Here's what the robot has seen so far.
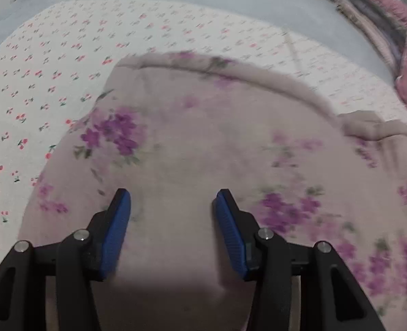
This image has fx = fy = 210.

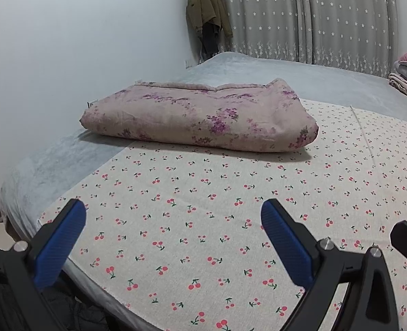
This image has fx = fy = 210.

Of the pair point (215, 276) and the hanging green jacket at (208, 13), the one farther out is the hanging green jacket at (208, 13).
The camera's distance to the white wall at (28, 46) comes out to 646 mm.
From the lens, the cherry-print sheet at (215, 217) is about 281 mm away.
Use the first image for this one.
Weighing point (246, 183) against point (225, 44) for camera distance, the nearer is point (246, 183).
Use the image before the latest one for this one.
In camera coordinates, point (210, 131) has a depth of 147 mm.
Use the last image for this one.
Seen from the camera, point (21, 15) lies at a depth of 526 mm.
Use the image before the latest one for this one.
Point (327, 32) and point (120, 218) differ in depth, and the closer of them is point (120, 218).
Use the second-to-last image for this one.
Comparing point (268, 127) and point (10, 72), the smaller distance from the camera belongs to point (268, 127).
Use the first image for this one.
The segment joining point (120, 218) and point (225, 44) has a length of 287 mm.
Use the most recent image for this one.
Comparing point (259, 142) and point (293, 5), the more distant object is point (293, 5).
